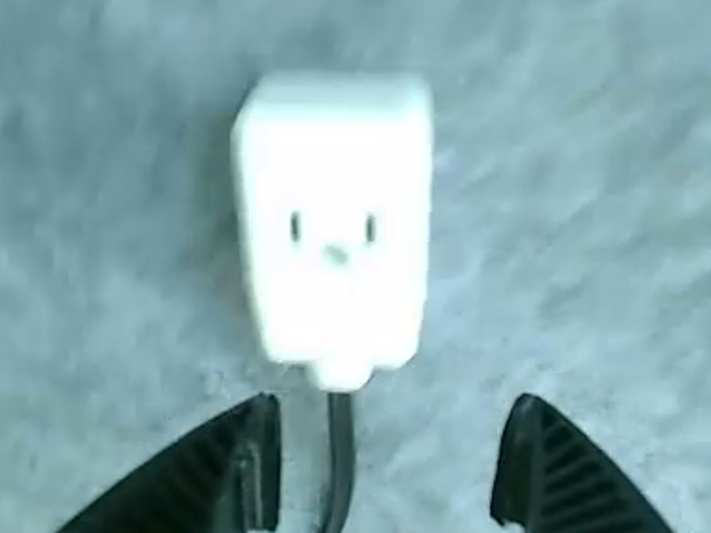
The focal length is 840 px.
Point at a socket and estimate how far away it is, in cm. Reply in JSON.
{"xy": [335, 225], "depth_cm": 12.8}
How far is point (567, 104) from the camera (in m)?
0.14
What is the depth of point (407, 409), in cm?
17.6
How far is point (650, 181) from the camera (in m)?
0.15
